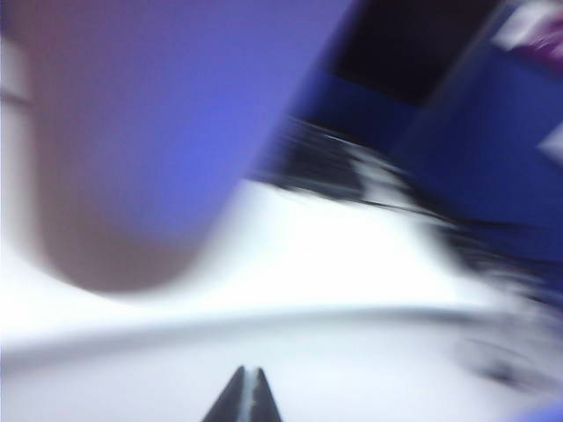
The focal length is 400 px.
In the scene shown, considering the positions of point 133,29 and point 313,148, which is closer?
point 133,29

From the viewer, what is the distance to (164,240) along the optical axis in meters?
0.271

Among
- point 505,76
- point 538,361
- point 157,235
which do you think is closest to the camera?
point 157,235

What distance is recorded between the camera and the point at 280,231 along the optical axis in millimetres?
458

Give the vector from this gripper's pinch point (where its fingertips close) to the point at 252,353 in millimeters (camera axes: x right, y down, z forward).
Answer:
(-25, 94, 276)

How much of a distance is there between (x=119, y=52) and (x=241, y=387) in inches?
6.52

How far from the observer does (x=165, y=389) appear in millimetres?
311

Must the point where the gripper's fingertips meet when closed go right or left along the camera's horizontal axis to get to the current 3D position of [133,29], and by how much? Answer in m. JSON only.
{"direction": "left", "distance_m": 0.061}

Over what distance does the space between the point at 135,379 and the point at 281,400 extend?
0.406 ft

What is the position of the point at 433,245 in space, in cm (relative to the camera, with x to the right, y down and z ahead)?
(22.0, 5.1, 61.0)

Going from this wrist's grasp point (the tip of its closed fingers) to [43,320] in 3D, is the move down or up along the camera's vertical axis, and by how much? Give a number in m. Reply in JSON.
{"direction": "down", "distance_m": 0.033}

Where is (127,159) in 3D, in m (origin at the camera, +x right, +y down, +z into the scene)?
(-0.090, -0.029, 0.224)

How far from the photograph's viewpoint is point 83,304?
28.3 centimetres

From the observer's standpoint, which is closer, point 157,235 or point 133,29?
point 133,29

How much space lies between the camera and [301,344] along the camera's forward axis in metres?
0.406

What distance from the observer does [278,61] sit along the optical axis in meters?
0.205

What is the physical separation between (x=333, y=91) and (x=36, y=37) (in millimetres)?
657

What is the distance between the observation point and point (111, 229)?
0.255m

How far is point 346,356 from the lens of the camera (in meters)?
0.423

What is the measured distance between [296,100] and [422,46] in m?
0.474

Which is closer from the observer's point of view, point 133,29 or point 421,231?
point 133,29

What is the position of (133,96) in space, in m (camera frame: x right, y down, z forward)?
(-0.078, -0.058, 0.200)

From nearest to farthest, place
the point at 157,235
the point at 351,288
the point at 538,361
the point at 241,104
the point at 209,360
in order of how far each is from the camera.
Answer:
the point at 241,104, the point at 157,235, the point at 209,360, the point at 351,288, the point at 538,361

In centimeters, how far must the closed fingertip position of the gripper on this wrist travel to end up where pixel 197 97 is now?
15.0

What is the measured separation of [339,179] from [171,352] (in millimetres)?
355

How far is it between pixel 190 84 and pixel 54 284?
0.605 ft

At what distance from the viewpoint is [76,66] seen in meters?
0.195
